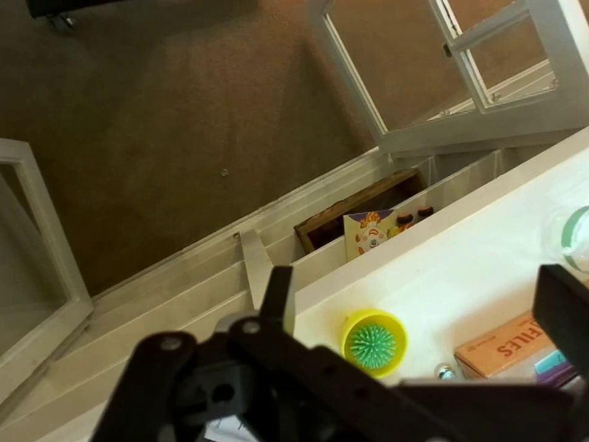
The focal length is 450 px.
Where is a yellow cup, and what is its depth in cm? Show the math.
Location: (404, 341)
Endpoints: (344, 321), (402, 358)
Size in the image = √((402 - 344)² + (358 - 321)²) = 69 px
Actual size ≈ 6.0 cm
Depth = focal length · actual size / size in the image = 450 · 6.0 / 69 = 39.1 cm
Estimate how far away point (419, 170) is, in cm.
107.0
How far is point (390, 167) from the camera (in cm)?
136.6
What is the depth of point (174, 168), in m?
1.343
